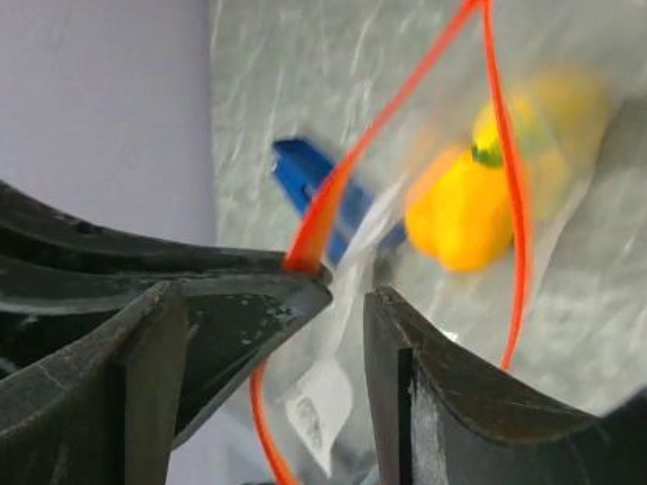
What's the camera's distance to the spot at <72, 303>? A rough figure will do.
19 cm or so.
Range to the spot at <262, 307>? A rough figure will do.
Estimated at 20 cm.
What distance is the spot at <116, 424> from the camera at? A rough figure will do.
10 cm.
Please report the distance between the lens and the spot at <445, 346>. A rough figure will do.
Looks like 11 cm.
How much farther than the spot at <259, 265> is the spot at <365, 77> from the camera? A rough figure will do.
Approximately 30 cm.
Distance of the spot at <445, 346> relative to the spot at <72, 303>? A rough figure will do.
I'd say 12 cm.
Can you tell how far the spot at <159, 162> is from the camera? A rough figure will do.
Maybe 70 cm.
